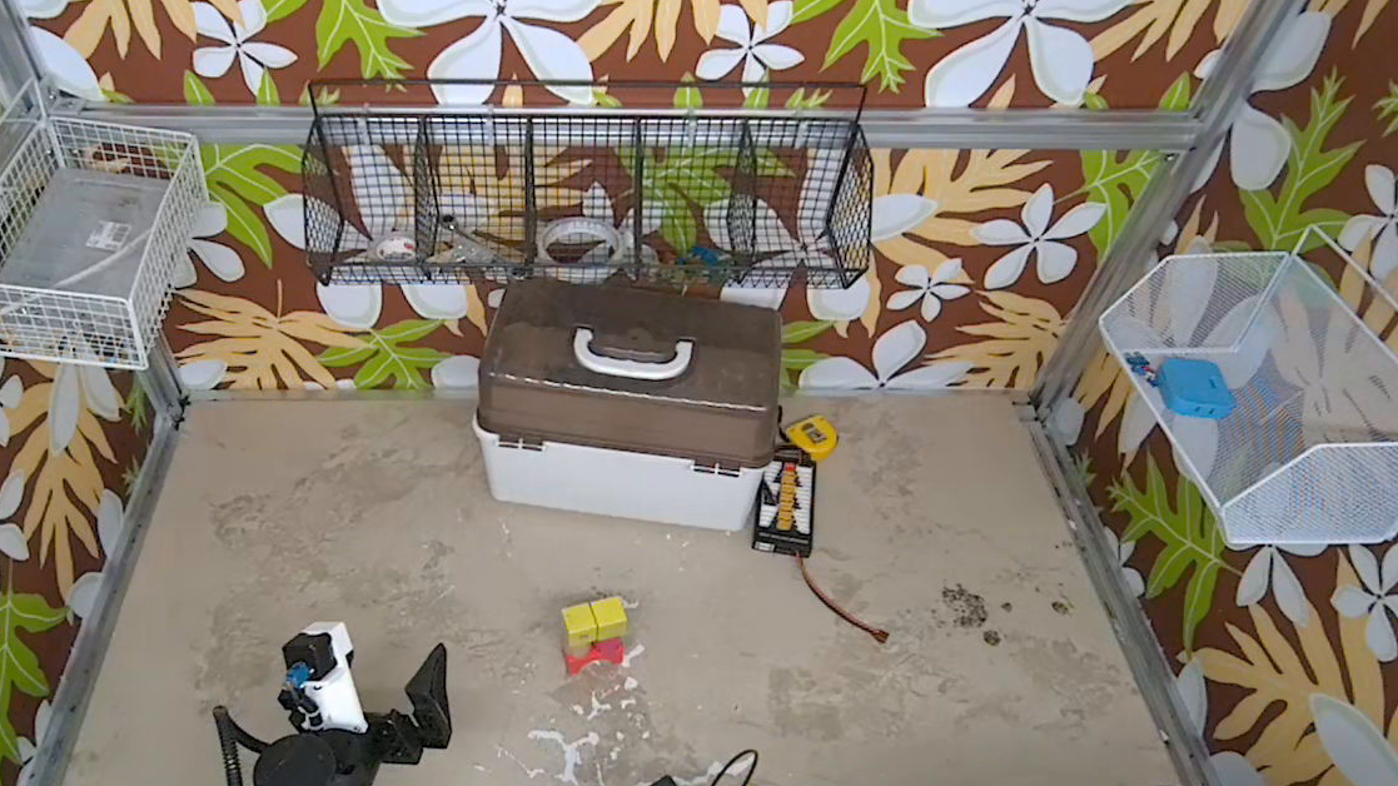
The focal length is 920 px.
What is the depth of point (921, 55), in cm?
90.7
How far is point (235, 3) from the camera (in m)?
0.87
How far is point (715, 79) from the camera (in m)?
0.92
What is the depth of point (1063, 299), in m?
1.15
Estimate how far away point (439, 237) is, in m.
1.00
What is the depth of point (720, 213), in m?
1.02
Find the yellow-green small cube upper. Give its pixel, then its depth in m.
(610, 616), 0.919 m
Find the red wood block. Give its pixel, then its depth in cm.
(600, 650), 95.5 cm
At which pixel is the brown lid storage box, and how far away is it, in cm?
(647, 404), 93.5 cm
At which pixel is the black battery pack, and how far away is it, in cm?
(782, 500), 109.5 cm
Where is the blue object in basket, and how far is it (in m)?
(1194, 387), 0.869 m
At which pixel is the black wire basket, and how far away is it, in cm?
(427, 180), 98.3 cm
